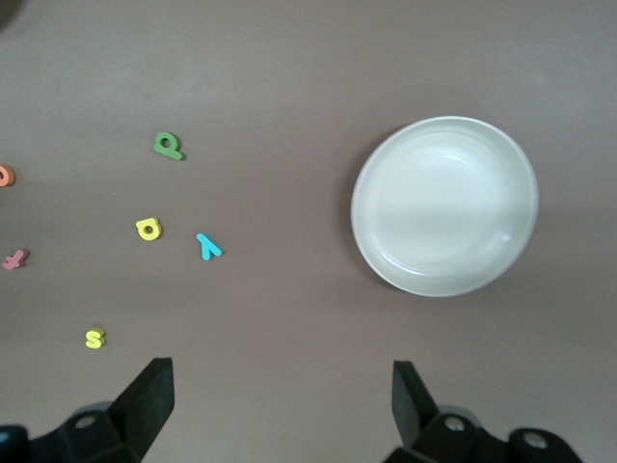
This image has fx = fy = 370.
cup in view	false
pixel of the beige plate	(445, 205)
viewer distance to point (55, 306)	0.474 m
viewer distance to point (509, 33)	0.381 m
